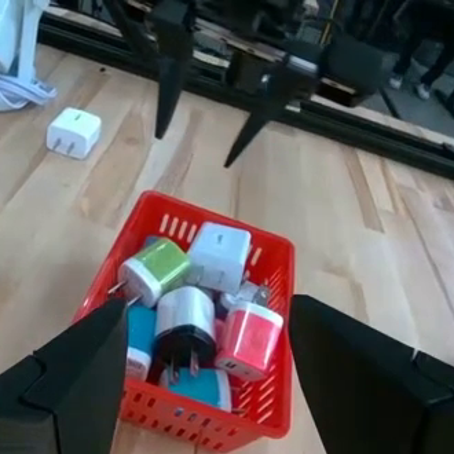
The estimated width of the pink-and-white power adapter at (253,323) is 30mm.
The estimated width of the white plug at (73,130) is 45mm.
From the pink-and-white power adapter at (253,323) to the white plug at (73,130) it is 264mm.
The white plug at (73,130) appears at a camera distance of 415mm.
